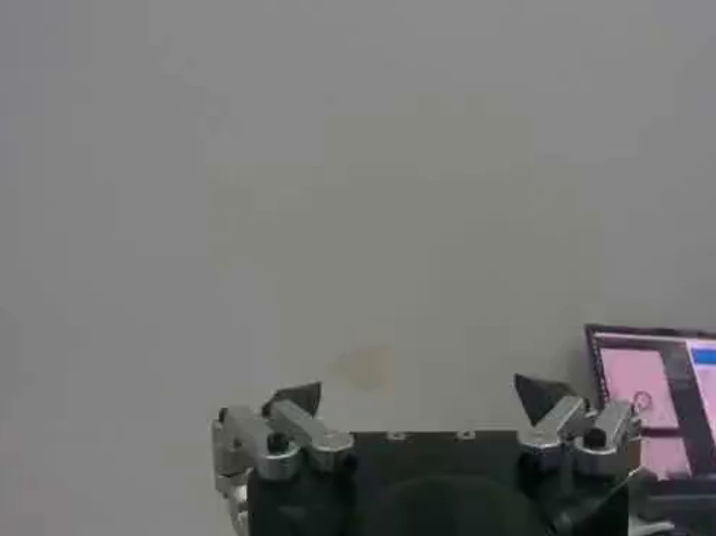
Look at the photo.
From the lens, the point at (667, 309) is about 75 cm away.
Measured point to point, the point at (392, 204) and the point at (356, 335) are 20 cm apart.
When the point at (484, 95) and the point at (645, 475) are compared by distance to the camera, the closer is the point at (645, 475).
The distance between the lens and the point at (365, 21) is 72 cm.
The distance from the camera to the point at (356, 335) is 68 cm.
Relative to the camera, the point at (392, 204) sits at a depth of 71 cm.
